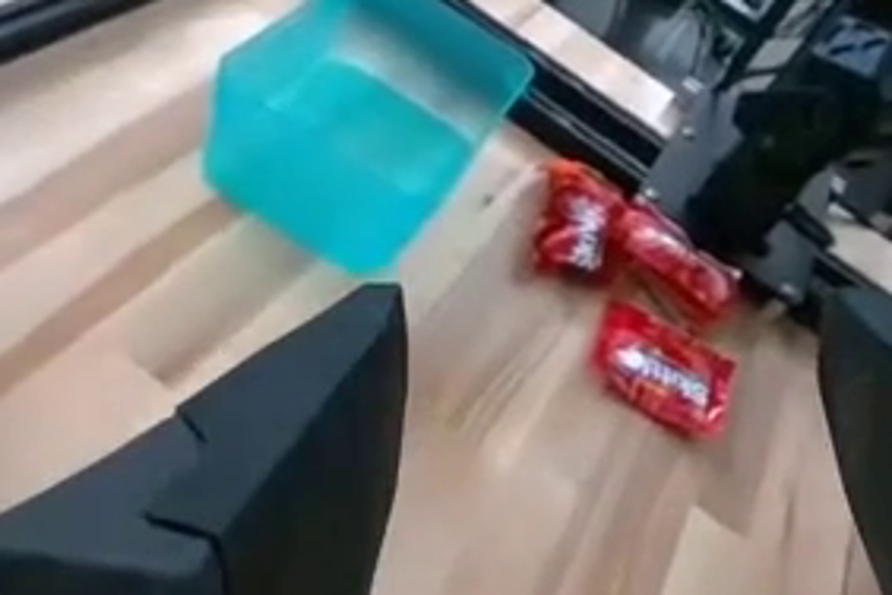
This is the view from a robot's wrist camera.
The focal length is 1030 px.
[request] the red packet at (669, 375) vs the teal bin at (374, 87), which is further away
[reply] the teal bin
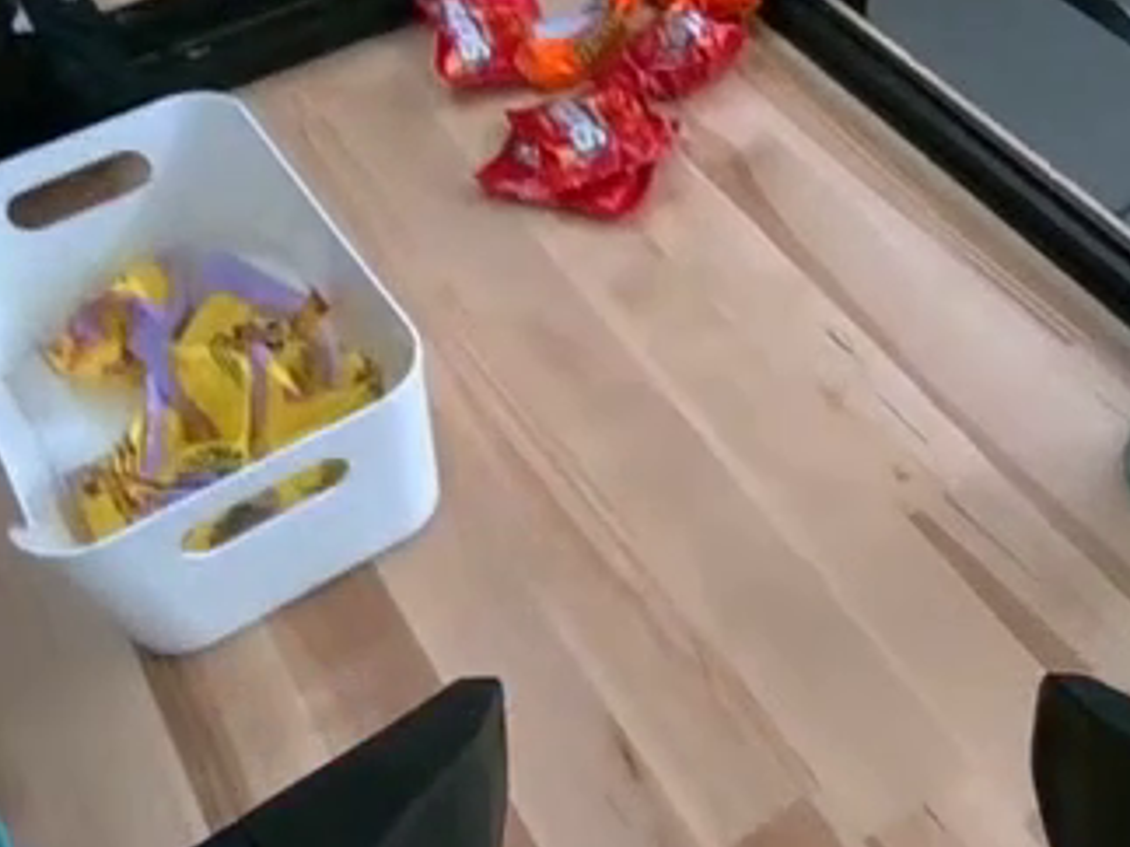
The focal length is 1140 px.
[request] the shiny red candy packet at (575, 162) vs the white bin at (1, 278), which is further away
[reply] the shiny red candy packet
